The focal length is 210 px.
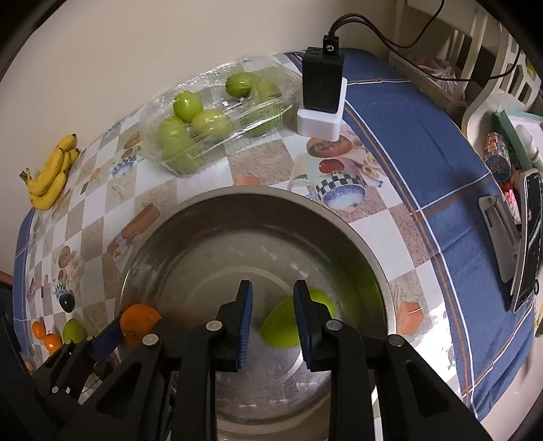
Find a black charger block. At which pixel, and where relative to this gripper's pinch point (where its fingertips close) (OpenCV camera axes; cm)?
[322, 84], offset (4.9, -17.7, 2.7)

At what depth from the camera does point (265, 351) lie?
15.1 cm

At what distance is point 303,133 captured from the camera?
0.21 m

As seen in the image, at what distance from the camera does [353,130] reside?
214 millimetres

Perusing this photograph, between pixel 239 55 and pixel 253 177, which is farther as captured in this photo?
pixel 239 55

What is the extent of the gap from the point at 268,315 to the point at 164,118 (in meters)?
0.27

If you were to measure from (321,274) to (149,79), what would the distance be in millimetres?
453

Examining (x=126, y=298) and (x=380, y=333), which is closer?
(x=380, y=333)

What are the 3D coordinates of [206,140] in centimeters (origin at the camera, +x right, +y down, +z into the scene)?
(-6.3, -9.2, 18.7)

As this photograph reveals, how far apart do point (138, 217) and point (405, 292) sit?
11.49 inches

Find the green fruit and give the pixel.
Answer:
[288,322]

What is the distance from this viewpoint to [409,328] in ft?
0.45

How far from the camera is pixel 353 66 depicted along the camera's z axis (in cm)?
27.1

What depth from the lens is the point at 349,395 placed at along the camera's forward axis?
0.04m

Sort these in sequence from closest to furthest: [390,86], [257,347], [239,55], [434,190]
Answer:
[257,347] < [434,190] < [390,86] < [239,55]

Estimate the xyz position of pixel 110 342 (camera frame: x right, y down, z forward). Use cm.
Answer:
(-13.0, 8.8, 11.4)

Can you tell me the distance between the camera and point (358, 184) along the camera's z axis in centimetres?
18.7

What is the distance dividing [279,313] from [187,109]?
25.7 cm

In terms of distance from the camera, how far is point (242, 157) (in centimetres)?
21.9
